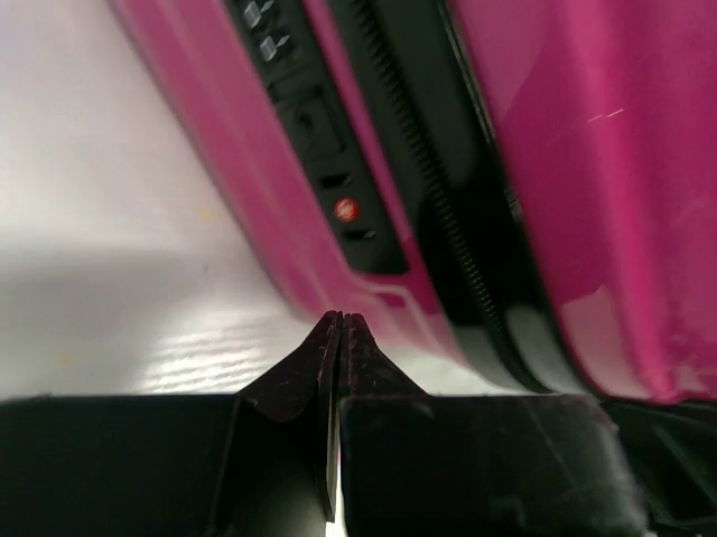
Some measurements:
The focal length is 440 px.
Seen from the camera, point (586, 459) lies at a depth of 3.1 cm.
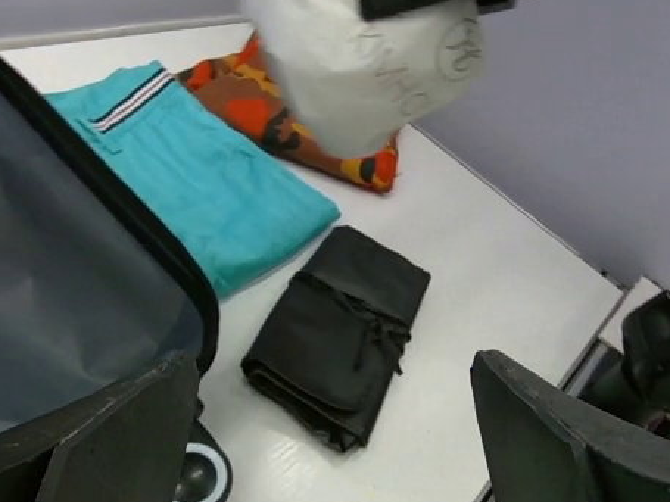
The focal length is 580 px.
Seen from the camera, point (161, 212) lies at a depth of 54.6 cm.
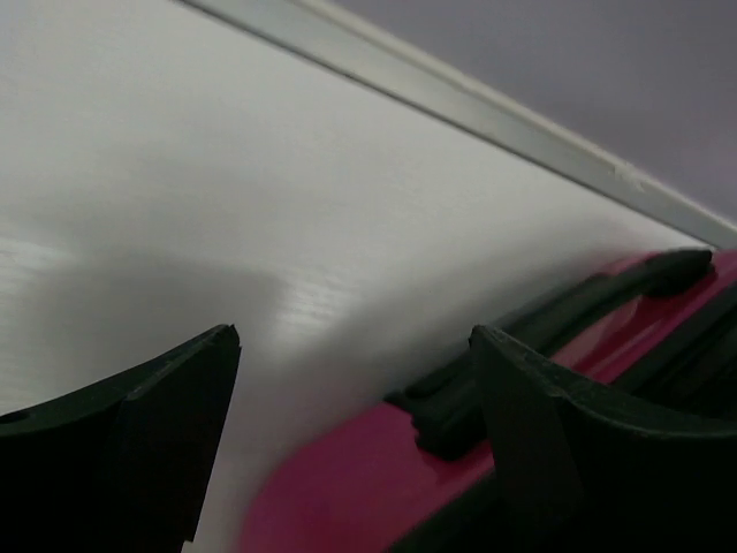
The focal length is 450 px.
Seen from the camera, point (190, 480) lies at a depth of 11.0 cm.
